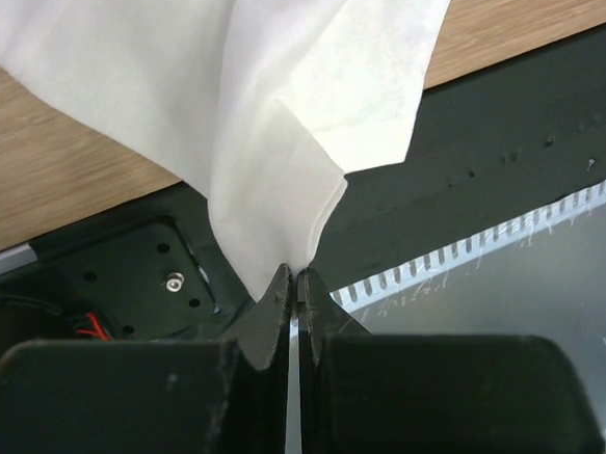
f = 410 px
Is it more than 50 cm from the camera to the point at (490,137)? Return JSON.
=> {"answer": false}
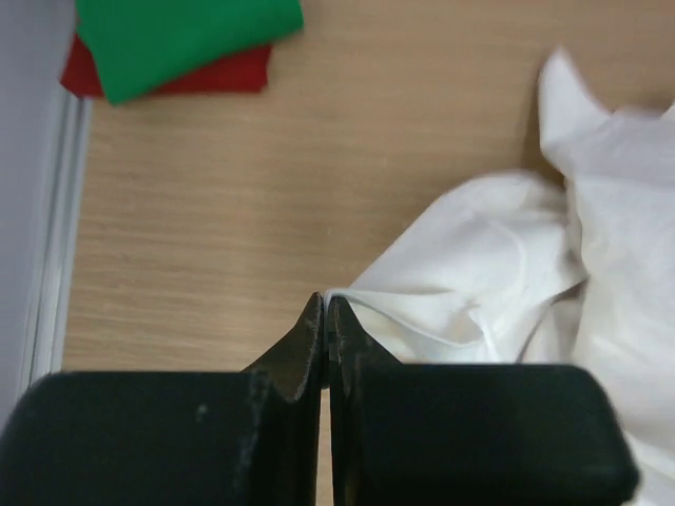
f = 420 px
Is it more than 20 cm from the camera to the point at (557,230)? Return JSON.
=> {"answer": true}
